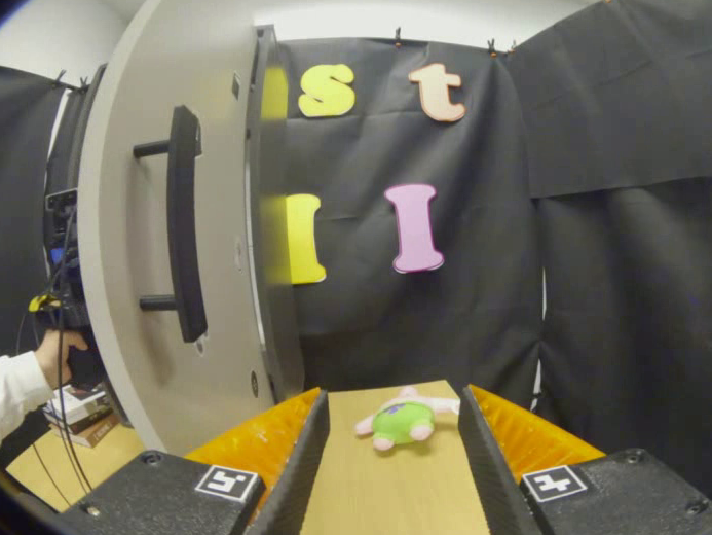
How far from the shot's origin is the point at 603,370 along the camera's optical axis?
693 millimetres

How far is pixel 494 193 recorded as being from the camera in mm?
944

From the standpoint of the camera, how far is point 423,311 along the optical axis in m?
1.002

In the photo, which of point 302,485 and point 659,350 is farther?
point 659,350

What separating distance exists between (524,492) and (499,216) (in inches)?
39.67

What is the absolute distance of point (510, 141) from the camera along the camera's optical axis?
91.7 cm

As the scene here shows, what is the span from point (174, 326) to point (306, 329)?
2.676 feet

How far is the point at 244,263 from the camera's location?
434 millimetres

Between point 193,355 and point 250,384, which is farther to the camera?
point 250,384

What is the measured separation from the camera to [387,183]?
3.200ft

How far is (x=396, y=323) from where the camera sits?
1006mm

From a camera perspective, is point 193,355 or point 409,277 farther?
point 409,277

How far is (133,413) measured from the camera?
12.5 centimetres

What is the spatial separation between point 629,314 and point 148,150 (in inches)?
37.36

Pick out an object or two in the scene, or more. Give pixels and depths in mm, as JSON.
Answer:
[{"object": "wooden table", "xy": [389, 515], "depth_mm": 397}]

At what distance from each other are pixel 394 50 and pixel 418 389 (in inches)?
51.67

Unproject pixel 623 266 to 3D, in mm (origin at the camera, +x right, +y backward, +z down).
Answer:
(656, -615, 0)

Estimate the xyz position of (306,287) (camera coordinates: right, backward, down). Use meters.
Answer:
(-0.149, -0.979, 0.068)
